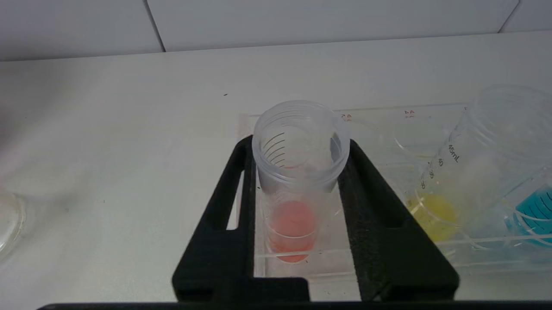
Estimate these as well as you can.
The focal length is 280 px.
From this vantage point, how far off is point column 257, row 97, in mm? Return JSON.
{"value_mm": 277}
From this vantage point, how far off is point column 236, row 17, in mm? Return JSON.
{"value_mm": 300}
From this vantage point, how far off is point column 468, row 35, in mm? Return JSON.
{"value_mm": 330}
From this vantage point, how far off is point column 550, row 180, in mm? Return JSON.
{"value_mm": 156}
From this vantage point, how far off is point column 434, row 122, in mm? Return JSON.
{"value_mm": 254}
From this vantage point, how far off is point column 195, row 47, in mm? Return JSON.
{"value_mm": 327}
